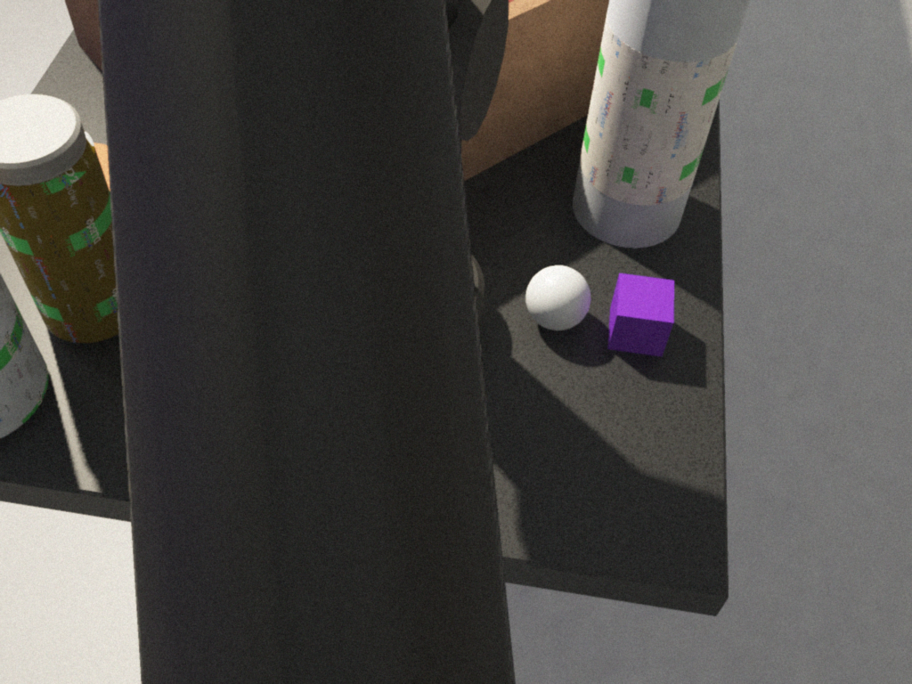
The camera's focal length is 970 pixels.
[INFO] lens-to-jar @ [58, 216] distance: 50.2 centimeters.
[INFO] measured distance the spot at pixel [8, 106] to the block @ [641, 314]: 36.4 centimeters.
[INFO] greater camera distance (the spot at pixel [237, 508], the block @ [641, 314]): The block @ [641, 314].
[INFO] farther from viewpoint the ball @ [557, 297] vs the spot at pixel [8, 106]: The ball @ [557, 297].
